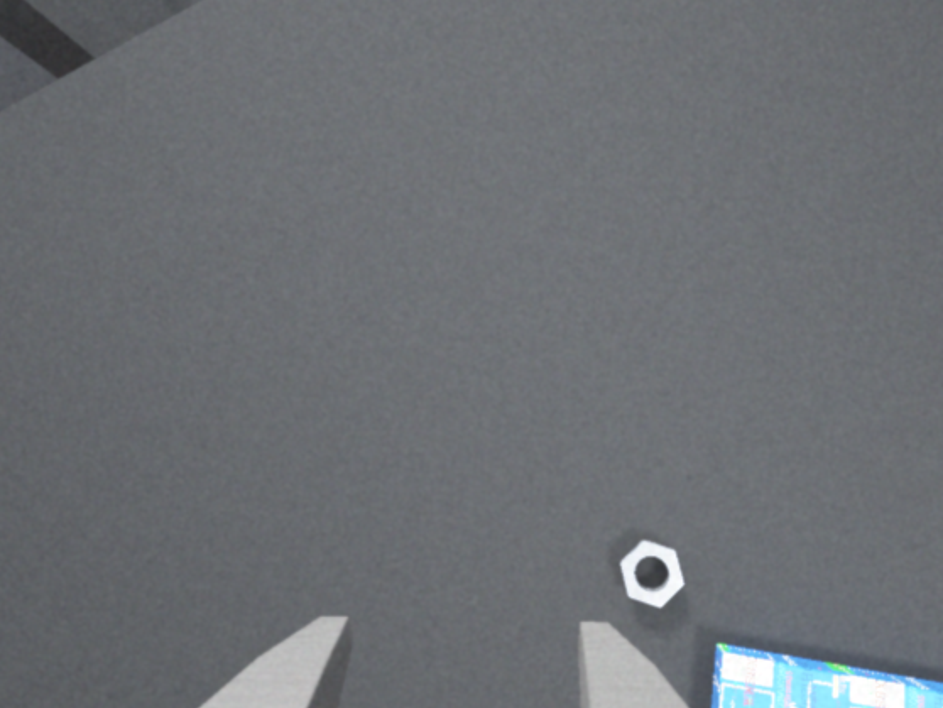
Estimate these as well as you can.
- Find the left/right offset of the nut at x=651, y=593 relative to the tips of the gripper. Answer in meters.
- right by 0.077 meters
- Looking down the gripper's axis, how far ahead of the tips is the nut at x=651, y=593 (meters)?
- about 0.209 meters
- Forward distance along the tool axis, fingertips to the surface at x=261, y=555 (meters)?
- about 0.260 meters
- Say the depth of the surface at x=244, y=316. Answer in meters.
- about 0.479 meters
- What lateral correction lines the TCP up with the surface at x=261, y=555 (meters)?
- left by 0.170 meters
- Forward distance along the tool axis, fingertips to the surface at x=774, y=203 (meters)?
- about 0.361 meters
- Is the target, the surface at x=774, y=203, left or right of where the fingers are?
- right
